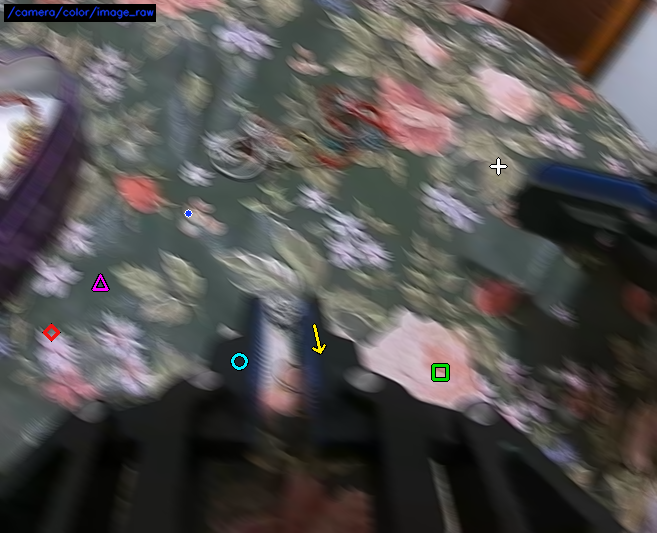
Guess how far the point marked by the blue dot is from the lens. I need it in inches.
5.2 inches

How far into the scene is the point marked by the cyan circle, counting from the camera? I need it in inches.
3.5 inches

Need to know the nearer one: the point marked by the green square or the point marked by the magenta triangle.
The point marked by the magenta triangle

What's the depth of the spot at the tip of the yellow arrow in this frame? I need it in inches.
3.8 inches

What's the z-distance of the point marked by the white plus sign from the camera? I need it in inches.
7.2 inches

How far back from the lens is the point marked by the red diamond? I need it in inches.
3.7 inches

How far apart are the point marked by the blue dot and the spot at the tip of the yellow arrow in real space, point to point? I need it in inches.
2.9 inches

